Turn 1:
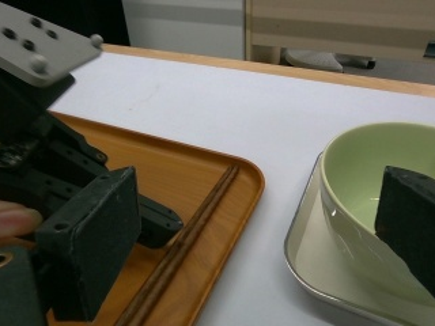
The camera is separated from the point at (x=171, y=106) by 37.9 centimetres.
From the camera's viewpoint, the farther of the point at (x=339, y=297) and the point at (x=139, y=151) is the point at (x=139, y=151).
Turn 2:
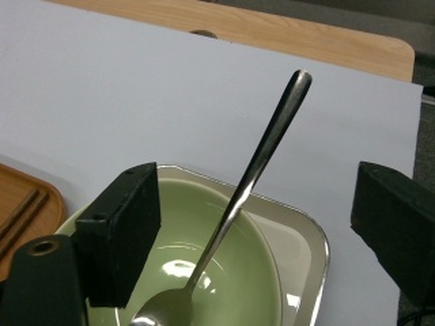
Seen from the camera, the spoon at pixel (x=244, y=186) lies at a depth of 14.4 centimetres.
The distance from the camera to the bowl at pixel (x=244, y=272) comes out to 16.4 centimetres.
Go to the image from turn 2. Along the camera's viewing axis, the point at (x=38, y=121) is 28.9 centimetres out.
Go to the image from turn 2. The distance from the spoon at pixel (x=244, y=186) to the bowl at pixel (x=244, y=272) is 5.4 centimetres.
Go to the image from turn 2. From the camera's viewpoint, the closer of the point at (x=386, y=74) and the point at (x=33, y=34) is the point at (x=386, y=74).
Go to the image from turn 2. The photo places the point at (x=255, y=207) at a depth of 21.5 centimetres.
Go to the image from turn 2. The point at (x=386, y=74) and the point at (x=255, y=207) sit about 22.7 centimetres from each other.
